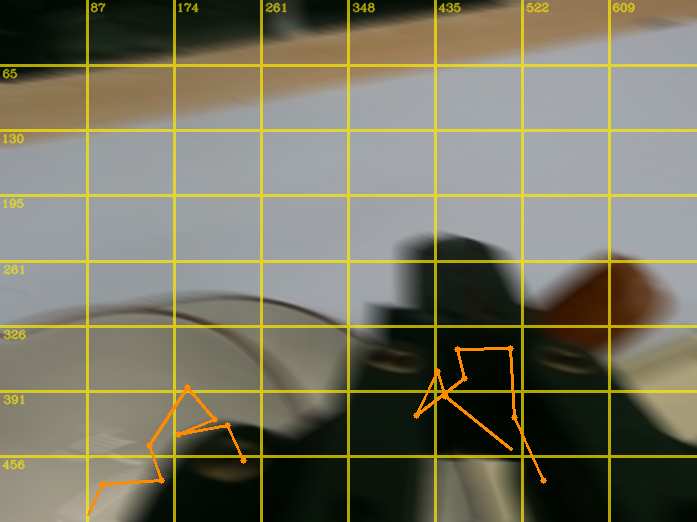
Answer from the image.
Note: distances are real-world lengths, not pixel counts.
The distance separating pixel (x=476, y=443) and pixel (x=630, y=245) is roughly 8 inches.
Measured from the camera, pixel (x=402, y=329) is 3 inches away.
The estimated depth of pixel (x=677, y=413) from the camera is 8 inches.
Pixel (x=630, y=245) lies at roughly 10 inches from the camera.
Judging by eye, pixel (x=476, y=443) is 3 inches from the camera.
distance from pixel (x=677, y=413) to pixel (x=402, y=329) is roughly 7 inches
